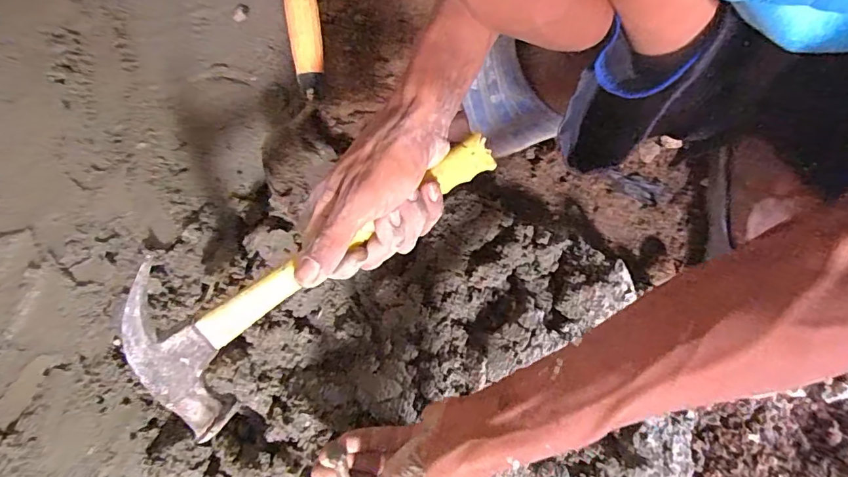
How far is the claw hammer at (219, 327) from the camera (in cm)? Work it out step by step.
Edge pixels: (181, 419), (479, 133)
Actual size across the view ≈ 28.4 cm
Apparent size = √((479 - 181)² + (419 - 133)²) = 413 px
Focal length ≈ 480 px
Distance = focal length · actual size / apparent size = 480 · 28.4 / 413 = 33.0 cm
